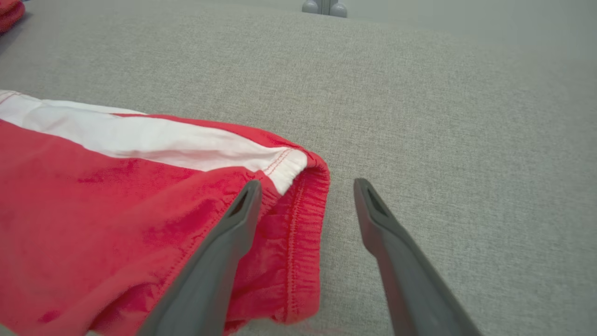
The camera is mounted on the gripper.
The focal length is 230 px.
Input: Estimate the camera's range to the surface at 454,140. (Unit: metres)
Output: 0.187 m
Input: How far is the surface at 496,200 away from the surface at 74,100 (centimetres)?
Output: 37.2 cm
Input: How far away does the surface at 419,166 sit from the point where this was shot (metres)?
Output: 0.175 m
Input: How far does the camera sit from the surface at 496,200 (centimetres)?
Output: 16.3 cm
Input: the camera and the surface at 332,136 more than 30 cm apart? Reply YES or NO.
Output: NO
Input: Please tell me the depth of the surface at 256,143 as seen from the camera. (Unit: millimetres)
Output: 133 mm
